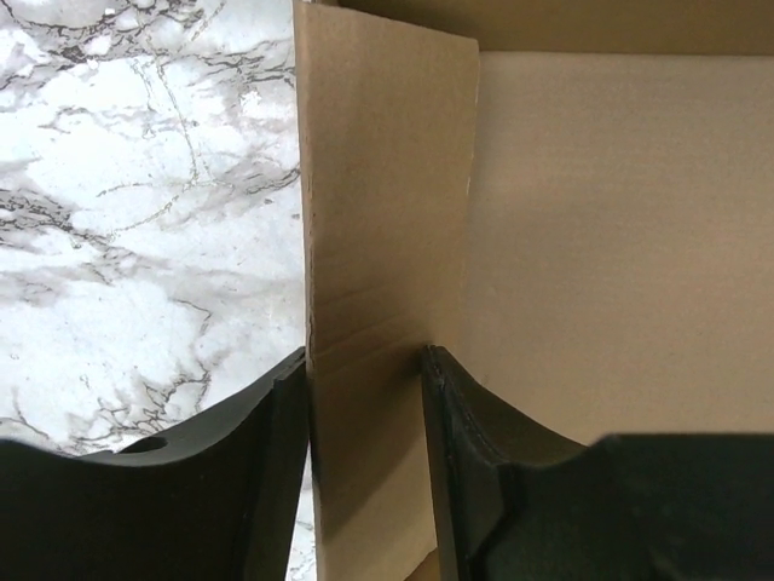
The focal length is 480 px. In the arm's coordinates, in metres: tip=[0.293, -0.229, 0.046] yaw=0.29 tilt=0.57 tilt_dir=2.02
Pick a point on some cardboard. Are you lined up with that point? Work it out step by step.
Cardboard: pixel (554, 217)
Going straight down, the gripper lands at: (368, 355)
Offset right in the image ≈ 0.058 m
Offset up in the image ≈ 0.041 m
Image right, in the arm's axes = (cos(yaw), sin(yaw)) = (cos(0.29), sin(0.29)) = (0.958, 0.286)
Image up, in the arm's axes = (-sin(yaw), cos(yaw)) = (-0.286, 0.958)
Move = offset right · image right + offset up · image up = 0.058 · (0.958, 0.286) + 0.041 · (-0.286, 0.958) = (0.044, 0.056) m
Target = tip + move = (0.293, -0.229) + (0.044, 0.056) = (0.337, -0.173) m
Distance to move = √(0.044² + 0.056²) = 0.071 m
Lined up (within 0.02 m)? 0.071 ≥ 0.02, so no
